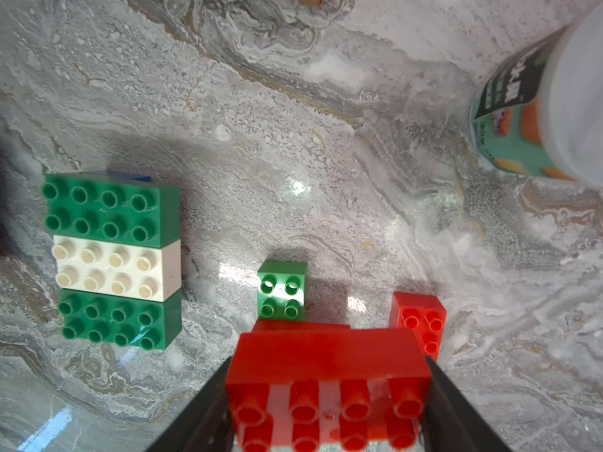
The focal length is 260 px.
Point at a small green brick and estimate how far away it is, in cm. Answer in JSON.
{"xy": [281, 292], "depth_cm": 17.2}
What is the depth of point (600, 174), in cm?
10.0
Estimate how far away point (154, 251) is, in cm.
14.8
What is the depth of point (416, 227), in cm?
17.8
